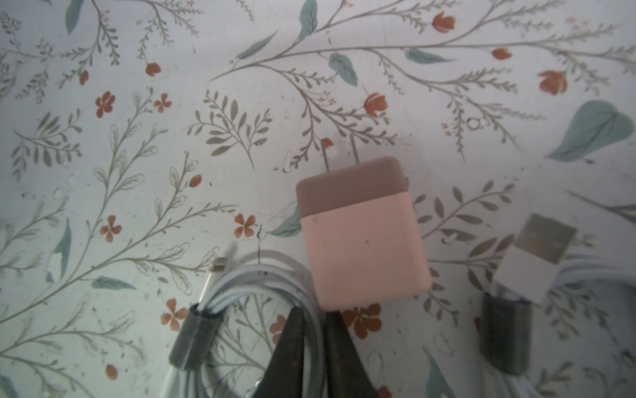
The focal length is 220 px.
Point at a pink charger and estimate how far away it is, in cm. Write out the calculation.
Pixel: (358, 223)
Opposite edges: (306, 249), (416, 222)
Span in the image = sqrt((416 - 306)^2 + (249 - 222)^2) = 113 px
Real span ≈ 4.0 cm
Depth = focal length * real span / span in the image = 220 * 4.0 / 113 = 7.8 cm
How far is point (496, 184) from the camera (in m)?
0.10
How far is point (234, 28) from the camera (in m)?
0.14
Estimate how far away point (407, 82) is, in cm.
11.3
